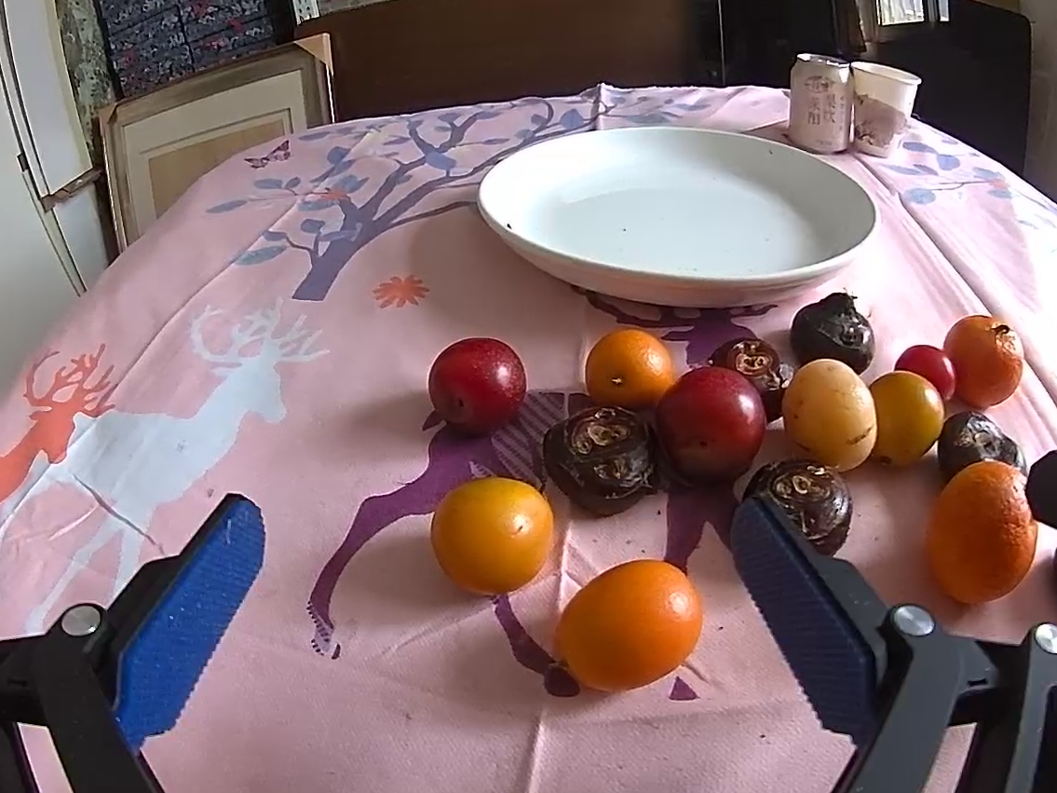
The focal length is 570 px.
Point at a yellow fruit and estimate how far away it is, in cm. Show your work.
Pixel: (492, 527)
Endpoints: (431, 536), (552, 536)
Apparent span = 552 - 431 = 121 px
True span ≈ 3.6 cm
Depth = focal length * true span / apparent span = 570 * 3.6 / 121 = 17.0 cm
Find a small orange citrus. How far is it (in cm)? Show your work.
Pixel: (631, 368)
Endpoints: (585, 369), (674, 369)
Apparent span = 674 - 585 = 89 px
True span ≈ 3.6 cm
Depth = focal length * true span / apparent span = 570 * 3.6 / 89 = 23.1 cm
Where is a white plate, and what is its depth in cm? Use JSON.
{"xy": [678, 216], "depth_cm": 35.9}
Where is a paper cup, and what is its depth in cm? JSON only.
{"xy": [885, 94], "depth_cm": 40.8}
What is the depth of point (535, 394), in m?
0.252
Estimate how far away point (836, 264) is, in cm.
24.0
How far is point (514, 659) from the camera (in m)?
0.155
